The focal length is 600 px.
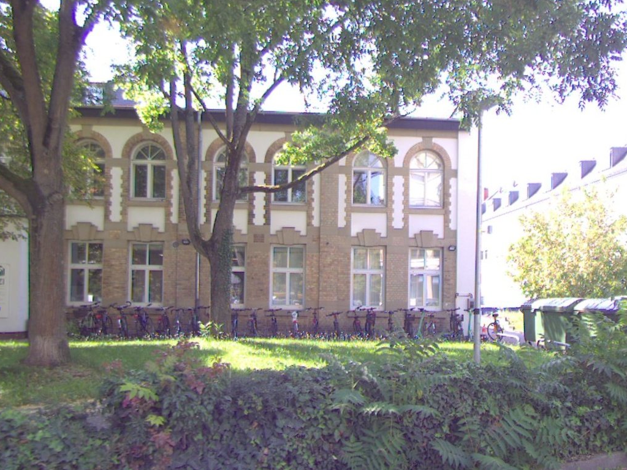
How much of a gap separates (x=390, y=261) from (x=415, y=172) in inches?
135

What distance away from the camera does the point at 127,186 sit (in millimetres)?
22281

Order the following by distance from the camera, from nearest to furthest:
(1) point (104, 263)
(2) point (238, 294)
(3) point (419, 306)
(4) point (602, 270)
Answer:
(3) point (419, 306) < (1) point (104, 263) < (2) point (238, 294) < (4) point (602, 270)

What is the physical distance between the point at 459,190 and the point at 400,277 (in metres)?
3.76

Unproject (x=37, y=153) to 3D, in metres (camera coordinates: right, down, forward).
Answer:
(-3.84, -1.08, 8.89)

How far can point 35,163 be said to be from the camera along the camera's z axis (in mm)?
8897

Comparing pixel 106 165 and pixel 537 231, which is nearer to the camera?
pixel 106 165

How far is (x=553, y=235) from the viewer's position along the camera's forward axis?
36315mm

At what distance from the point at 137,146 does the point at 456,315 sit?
41.5 feet

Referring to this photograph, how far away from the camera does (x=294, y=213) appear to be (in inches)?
865

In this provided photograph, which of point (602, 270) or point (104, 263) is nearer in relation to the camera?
point (104, 263)

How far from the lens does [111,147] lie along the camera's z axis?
22.1 m

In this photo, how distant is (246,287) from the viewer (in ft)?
71.0

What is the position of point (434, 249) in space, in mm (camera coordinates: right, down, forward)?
(4605, 541, 22516)

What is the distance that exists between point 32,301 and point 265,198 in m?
13.5

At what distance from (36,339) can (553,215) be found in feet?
112

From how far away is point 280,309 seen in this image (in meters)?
21.5

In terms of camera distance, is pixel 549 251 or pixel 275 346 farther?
pixel 549 251

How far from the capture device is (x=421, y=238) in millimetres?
21793

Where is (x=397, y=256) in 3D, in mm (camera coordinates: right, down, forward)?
(3081, 745, 21779)

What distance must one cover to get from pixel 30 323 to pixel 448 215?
52.5ft

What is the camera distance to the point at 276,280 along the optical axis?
22405mm

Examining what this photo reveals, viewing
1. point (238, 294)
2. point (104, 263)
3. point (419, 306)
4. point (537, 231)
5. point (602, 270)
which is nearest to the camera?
point (419, 306)
